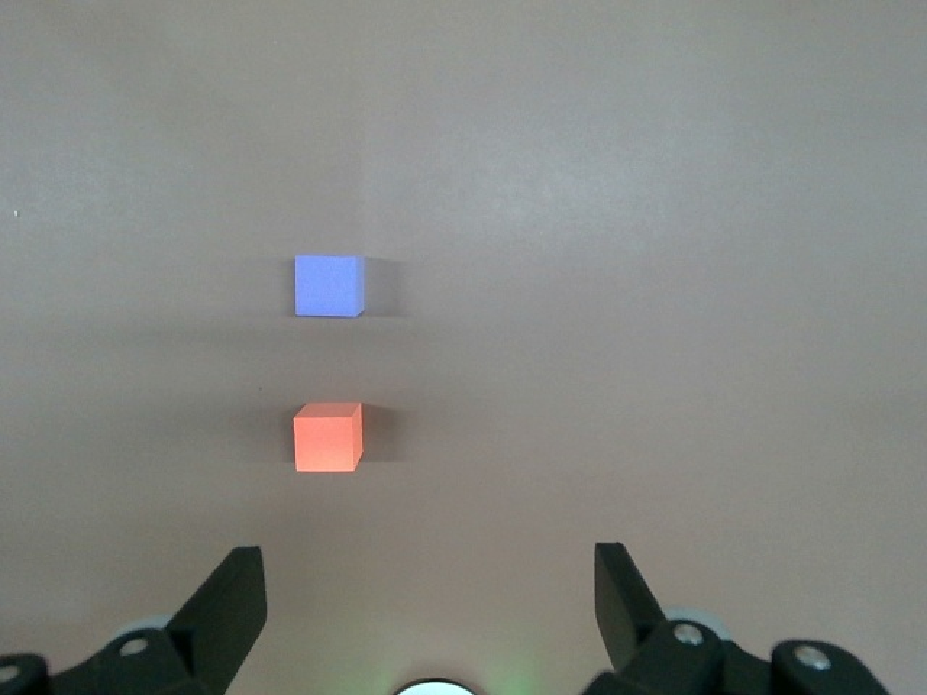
> How far left/right must the TCP travel to sit in line with the blue block at (329, 281), in cm? Roughly is fine. Digits only. Use signs: + is right.
-12
> How far is the blue block at (329, 281) beyond where the jaws currently end, along the gripper axis, in cm? Roughly is fine. Digits only.
41
> How far does the hand have to reach forward to get level with the orange block at (326, 427), in cm? Roughly is fine. Digits only.
42
> how far left or right do the fingers have to go to be in line with the orange block at (326, 427)
In cm, please. Roughly is fine. Digits only. Positive means right.
-13
